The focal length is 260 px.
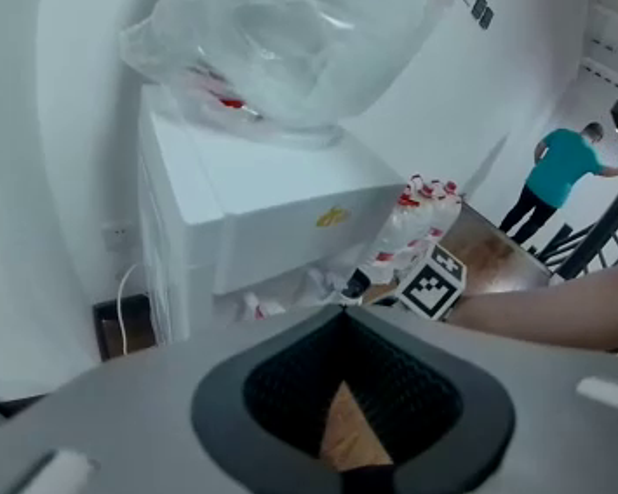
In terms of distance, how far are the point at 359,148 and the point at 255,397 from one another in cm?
31.7

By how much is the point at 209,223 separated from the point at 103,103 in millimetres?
420

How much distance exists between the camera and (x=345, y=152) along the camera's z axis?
302 millimetres

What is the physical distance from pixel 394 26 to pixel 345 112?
0.101 m

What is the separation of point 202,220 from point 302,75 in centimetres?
14.9

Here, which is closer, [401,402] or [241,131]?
[401,402]

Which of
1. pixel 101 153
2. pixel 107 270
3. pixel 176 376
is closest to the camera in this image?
pixel 176 376

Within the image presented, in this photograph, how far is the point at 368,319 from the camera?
0.101m

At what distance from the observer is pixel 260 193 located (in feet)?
0.659

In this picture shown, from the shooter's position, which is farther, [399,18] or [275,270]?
[275,270]

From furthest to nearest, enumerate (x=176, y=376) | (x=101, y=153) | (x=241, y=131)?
(x=101, y=153) → (x=241, y=131) → (x=176, y=376)

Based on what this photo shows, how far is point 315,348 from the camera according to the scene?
9.8cm

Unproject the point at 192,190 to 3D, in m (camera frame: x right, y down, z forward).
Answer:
(-0.085, -0.038, 0.182)

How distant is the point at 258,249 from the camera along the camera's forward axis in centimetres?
22.9

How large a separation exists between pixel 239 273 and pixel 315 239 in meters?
0.085

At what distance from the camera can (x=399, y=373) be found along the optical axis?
0.081m

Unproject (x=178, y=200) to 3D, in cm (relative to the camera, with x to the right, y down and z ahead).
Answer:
(-9.0, -2.8, 17.2)

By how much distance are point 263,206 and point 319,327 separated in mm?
120

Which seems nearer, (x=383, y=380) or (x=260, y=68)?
(x=383, y=380)

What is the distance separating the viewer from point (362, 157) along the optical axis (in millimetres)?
311

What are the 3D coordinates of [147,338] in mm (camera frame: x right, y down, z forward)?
(-440, 265, 692)

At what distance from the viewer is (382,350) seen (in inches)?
3.47

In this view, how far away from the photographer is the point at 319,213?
0.800 ft
